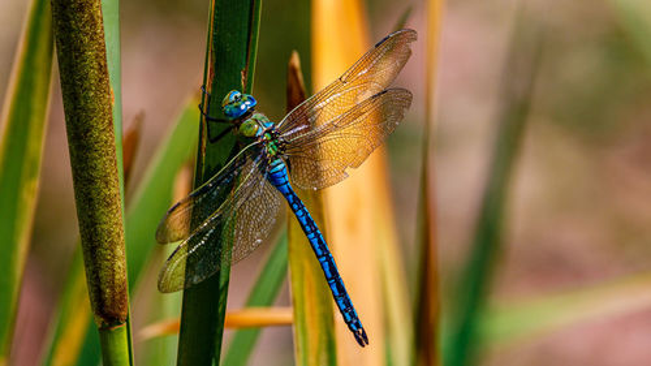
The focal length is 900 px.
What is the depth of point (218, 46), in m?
0.171
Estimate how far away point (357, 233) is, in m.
0.224
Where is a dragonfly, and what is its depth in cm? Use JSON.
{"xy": [287, 167], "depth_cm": 24.6}
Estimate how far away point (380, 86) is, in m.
0.244
